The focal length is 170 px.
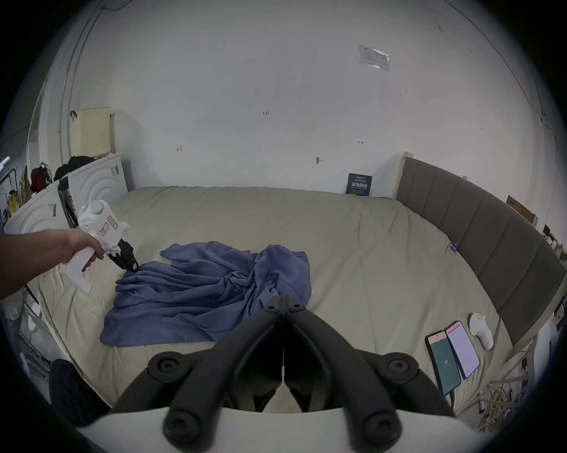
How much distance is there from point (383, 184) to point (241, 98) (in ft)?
3.653

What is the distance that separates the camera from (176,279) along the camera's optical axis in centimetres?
32.8

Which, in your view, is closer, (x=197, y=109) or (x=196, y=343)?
(x=196, y=343)

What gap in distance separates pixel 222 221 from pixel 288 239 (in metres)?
0.276

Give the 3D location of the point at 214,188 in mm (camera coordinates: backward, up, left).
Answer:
(-985, 245, 434)

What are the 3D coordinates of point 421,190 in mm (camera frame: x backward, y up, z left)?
(-705, 199, -761)

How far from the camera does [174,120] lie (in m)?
0.883

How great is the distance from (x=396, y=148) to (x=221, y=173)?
1233mm

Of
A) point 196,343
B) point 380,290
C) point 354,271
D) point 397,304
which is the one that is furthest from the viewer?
point 354,271

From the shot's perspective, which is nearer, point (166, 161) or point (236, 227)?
point (236, 227)

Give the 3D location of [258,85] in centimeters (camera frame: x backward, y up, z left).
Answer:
(-77.8, 86.4, 15.1)

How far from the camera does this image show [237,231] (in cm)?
56.5

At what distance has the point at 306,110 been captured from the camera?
852 millimetres

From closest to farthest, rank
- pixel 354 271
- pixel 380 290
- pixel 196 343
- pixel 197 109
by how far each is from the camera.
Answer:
1. pixel 196 343
2. pixel 380 290
3. pixel 354 271
4. pixel 197 109

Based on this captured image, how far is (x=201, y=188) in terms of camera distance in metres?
0.970

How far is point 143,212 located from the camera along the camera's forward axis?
0.663 m

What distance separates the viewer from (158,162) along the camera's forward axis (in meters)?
1.045

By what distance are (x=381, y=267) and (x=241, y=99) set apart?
1.136 m

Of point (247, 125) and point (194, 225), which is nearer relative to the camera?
point (194, 225)

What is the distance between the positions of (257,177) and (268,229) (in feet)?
2.036

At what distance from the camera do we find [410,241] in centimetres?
52.6

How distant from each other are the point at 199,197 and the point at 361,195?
104.8cm

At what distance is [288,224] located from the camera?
2.049ft
